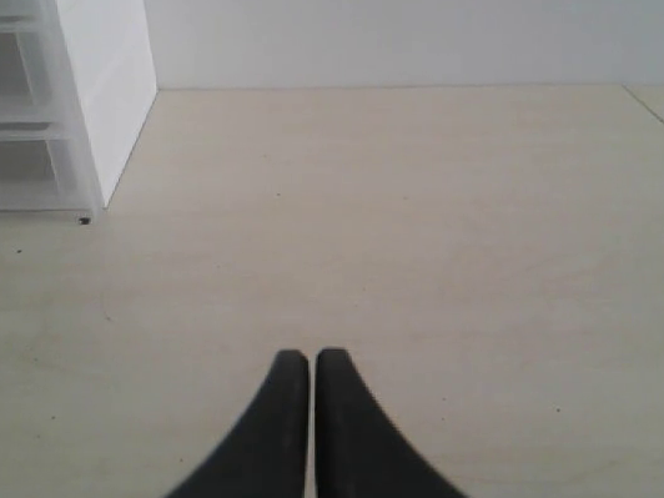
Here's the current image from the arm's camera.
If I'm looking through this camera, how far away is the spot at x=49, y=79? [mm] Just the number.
403
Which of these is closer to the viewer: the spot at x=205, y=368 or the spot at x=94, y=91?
spot at x=205, y=368
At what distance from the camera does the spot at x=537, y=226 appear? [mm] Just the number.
466
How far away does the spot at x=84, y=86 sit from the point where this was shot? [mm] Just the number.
425
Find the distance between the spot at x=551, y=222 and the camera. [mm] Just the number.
471
